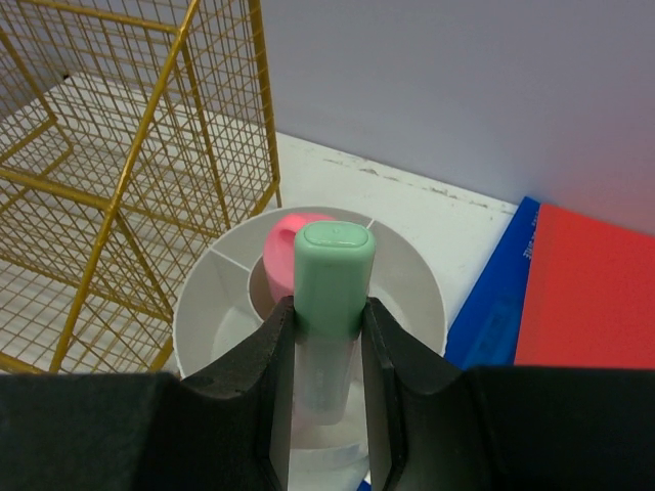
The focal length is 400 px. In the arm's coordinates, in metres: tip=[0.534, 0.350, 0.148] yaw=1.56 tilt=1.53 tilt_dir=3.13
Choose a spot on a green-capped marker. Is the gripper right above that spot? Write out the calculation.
Green-capped marker: pixel (334, 266)
Going straight down, the gripper lands at: (327, 311)
Gap right in the image: about 0.002 m
Gap up in the image: about -0.007 m (measured parallel to the ground, though from here the point appears above the landing spot)
Image right, in the arm's axes = (cos(yaw), sin(yaw)) = (cos(1.56), sin(1.56)) = (0.011, 1.000)
Image up, in the arm's axes = (-sin(yaw), cos(yaw)) = (-1.000, 0.011)
Move = gap right * image right + gap up * image up = 0.002 * (0.011, 1.000) + (-0.007) * (-1.000, 0.011) = (0.007, 0.002) m
Target = tip + move = (0.534, 0.350) + (0.007, 0.002) = (0.541, 0.352) m
Length of the move = sqrt(0.007^2 + 0.002^2) = 0.007 m
Lined up (within 0.02 m)? 0.007 < 0.02, so yes
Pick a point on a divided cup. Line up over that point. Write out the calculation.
Divided cup: pixel (415, 276)
Going straight down, the gripper lands at: (327, 311)
Gap right in the image: about 0.053 m
Gap up in the image: about 0.067 m
Image right, in the arm's axes = (cos(yaw), sin(yaw)) = (cos(1.56), sin(1.56)) = (0.011, 1.000)
Image up, in the arm's axes = (-sin(yaw), cos(yaw)) = (-1.000, 0.011)
Move = gap right * image right + gap up * image up = 0.053 * (0.011, 1.000) + 0.067 * (-1.000, 0.011) = (-0.066, 0.054) m
Target = tip + move = (0.534, 0.350) + (-0.066, 0.054) = (0.468, 0.404) m
Length of the move = sqrt((-0.066)^2 + 0.054^2) = 0.085 m
Lined up before the move (within 0.02 m)? 0.085 >= 0.02, so no
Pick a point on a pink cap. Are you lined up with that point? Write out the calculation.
Pink cap: pixel (278, 246)
Going straight down, the gripper lands at: (327, 311)
Gap right in the image: about -0.020 m
Gap up in the image: about 0.032 m
Image right, in the arm's axes = (cos(yaw), sin(yaw)) = (cos(1.56), sin(1.56)) = (0.011, 1.000)
Image up, in the arm's axes = (-sin(yaw), cos(yaw)) = (-1.000, 0.011)
Move = gap right * image right + gap up * image up = -0.020 * (0.011, 1.000) + 0.032 * (-1.000, 0.011) = (-0.032, -0.020) m
Target = tip + move = (0.534, 0.350) + (-0.032, -0.020) = (0.502, 0.330) m
Length of the move = sqrt((-0.032)^2 + (-0.020)^2) = 0.038 m
Lined up (within 0.02 m)? 0.038 >= 0.02, so no
